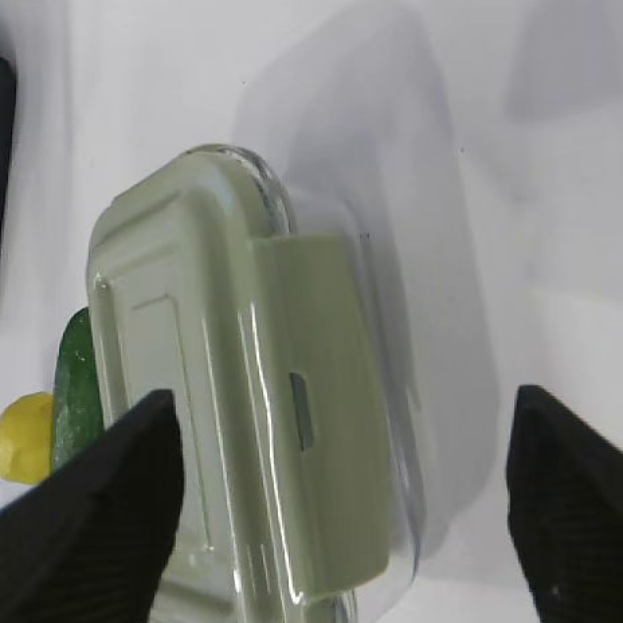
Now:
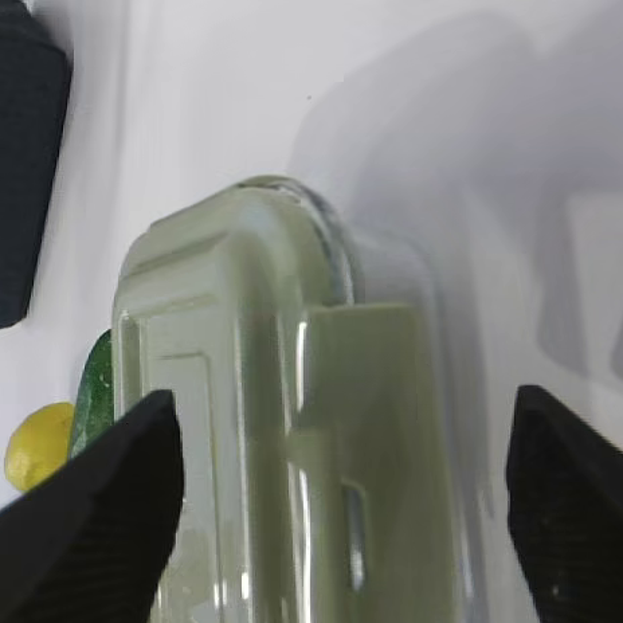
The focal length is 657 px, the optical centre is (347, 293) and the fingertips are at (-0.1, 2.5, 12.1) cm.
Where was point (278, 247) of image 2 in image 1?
[225, 198]
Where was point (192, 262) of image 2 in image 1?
[154, 219]
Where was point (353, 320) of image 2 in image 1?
[291, 246]
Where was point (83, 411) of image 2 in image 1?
[63, 385]
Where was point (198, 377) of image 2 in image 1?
[167, 317]
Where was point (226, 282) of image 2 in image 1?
[184, 232]
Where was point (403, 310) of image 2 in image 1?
[334, 239]
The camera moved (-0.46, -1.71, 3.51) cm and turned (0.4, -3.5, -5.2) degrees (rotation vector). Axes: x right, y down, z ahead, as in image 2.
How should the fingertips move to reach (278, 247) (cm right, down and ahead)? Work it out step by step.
Same point in image 1: (225, 198)
Lens distortion: small
With the camera's turn undone = (225, 198) rotated by (-0.4, 3.5, 5.2) degrees = (275, 195)
Disparity in y = 195 - 247 = -52 px
Pixels from centre = 195 - 293 = -98 px
Depth = (focal length * move down - pixels from centre * move ahead) / disparity = (657 * (-1.71) - (-98) * 3.51) / (-52) = (-1123.47 - (-343.98)) / (-52) = -779.49 / (-52) = 15.0 cm
Right of the camera = (x - centre x) * depth / focal length = (278 - 347) * 15.0 / 657 = -1.6 cm
Down from the camera = (y - centre y) * depth / focal length = (247 - 293) * 15.0 / 657 = -1.1 cm
From the fingertips = (right, down, depth) - fingertips = (-1.6, -1.1, 15.0) - (-0.1, 2.5, 12.1) = (-1.5, -3.6, 2.9) cm
Between the fingers? no
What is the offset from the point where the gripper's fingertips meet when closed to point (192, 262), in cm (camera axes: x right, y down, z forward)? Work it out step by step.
Same point in image 1: (154, 219)
Lens distortion: small
With the camera's turn undone = (154, 219) rotated by (-0.4, 3.5, 5.2) degrees = (204, 210)
Disparity in y = 210 - 262 = -52 px
Pixels from centre = 210 - 293 = -83 px
Depth = (focal length * move down - pixels from centre * move ahead) / disparity = (657 * (-1.71) - (-83) * 3.51) / (-52) = (-1123.47 - (-291.33)) / (-52) = -832.14 / (-52) = 16.0 cm
Right of the camera = (x - centre x) * depth / focal length = (192 - 347) * 16.0 / 657 = -3.8 cm
Down from the camera = (y - centre y) * depth / focal length = (262 - 293) * 16.0 / 657 = -0.8 cm
From the fingertips = (right, down, depth) - fingertips = (-3.8, -0.8, 16.0) - (-0.1, 2.5, 12.1) = (-3.7, -3.3, 3.9) cm
Between the fingers? no
